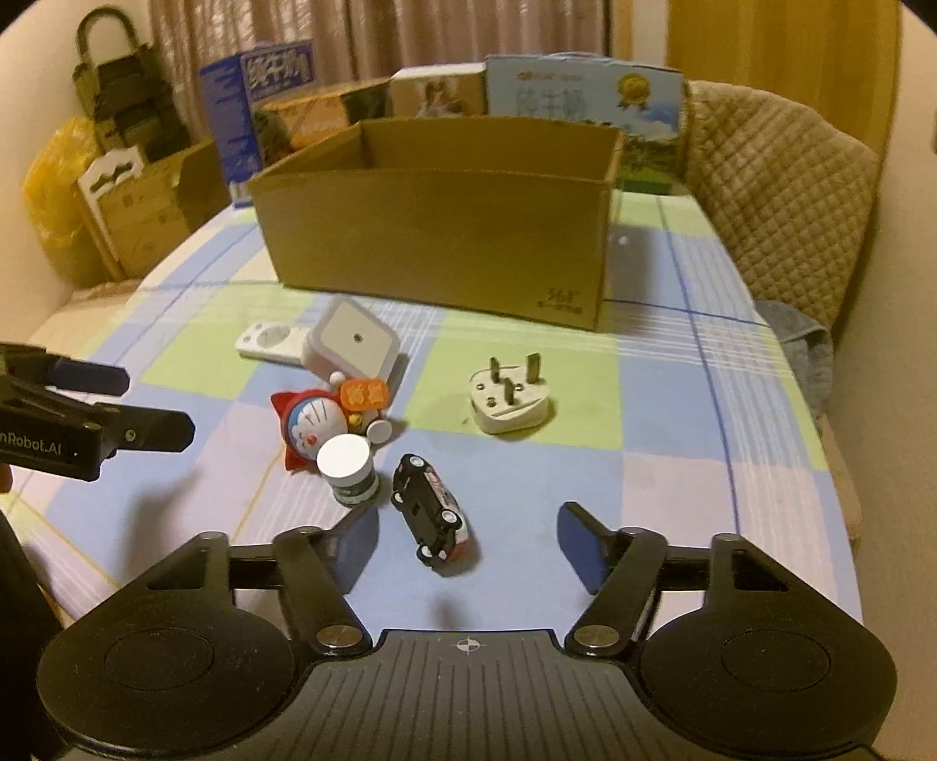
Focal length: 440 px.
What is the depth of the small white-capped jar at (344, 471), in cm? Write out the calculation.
True size ~ 2.9 cm
Edge pixels: (326, 481), (373, 457)
Size in the image = sqrt((373 - 326)**2 + (481 - 457)**2) = 53 px
Depth = focal length * true size / size in the image = 440 * 2.9 / 53 = 24.1 cm
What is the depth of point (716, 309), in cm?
36.4
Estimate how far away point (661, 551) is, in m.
0.082
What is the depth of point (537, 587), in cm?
20.9
